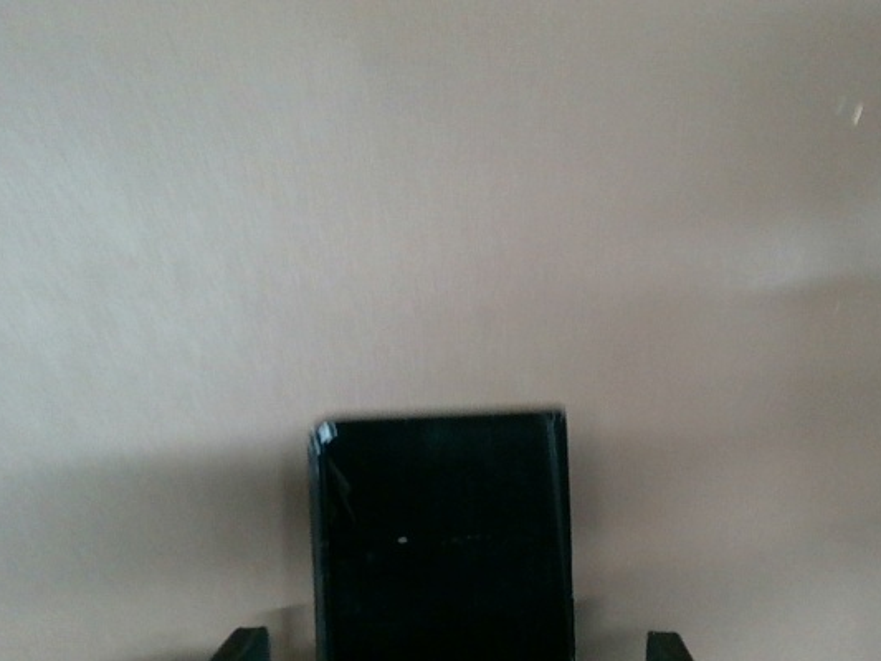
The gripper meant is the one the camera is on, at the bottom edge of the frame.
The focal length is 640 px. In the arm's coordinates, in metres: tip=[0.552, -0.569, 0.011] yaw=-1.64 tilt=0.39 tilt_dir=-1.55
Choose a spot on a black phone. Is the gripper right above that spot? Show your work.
Black phone: pixel (447, 597)
Going straight down, the gripper lands at: (459, 645)
Error right in the image ≈ -0.004 m
Error up in the image ≈ 0.016 m
Image right, in the arm's axes = (cos(yaw), sin(yaw)) = (cos(-1.64), sin(-1.64)) = (-0.069, -0.998)
Image up, in the arm's axes = (-sin(yaw), cos(yaw)) = (0.998, -0.069)
Move = error right × image right + error up × image up = -0.004 × (-0.069, -0.998) + 0.016 × (0.998, -0.069) = (0.016, 0.003) m
New position = tip + move = (0.552, -0.569) + (0.016, 0.003) = (0.568, -0.566) m
Length of the move = √(0.016² + 0.003²) = 0.016 m
Lined up (within 0.02 m)? 0.016 < 0.02, so yes
